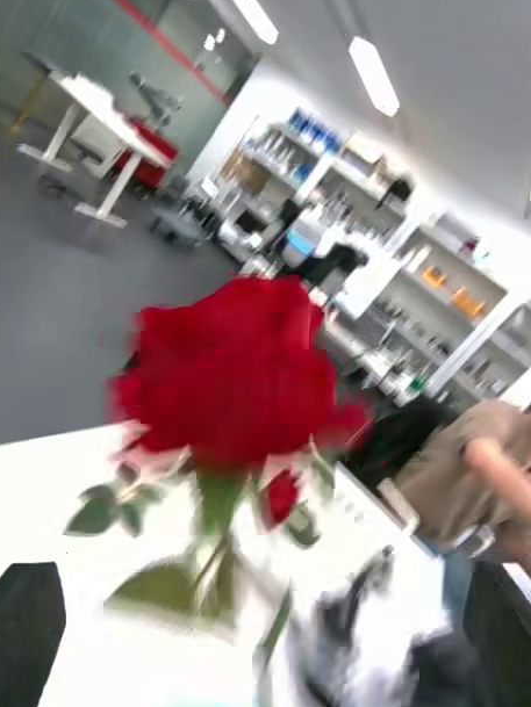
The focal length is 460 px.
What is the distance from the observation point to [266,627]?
61.0 cm

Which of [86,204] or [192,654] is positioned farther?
[86,204]

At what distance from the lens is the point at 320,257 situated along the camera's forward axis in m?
2.232

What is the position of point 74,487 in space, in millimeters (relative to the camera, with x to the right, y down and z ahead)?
(-250, 175, 597)

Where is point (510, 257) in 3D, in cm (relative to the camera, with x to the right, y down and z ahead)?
(279.8, -110.4, 514.4)

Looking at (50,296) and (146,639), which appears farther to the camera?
(50,296)

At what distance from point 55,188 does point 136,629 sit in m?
4.495

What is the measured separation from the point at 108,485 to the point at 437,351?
540.2cm

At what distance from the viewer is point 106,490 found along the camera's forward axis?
621 millimetres

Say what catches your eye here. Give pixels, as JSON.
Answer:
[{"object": "bloom", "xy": [231, 366]}]

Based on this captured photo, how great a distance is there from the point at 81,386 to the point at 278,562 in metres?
1.690

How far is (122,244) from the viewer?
424.7 centimetres

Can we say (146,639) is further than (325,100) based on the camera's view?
No

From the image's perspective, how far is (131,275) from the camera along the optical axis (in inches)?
147.61

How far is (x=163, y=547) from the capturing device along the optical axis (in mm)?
608

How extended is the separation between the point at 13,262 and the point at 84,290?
1.461ft

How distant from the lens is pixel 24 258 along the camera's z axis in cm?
283.2

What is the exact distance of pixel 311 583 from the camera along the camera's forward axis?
2.393ft
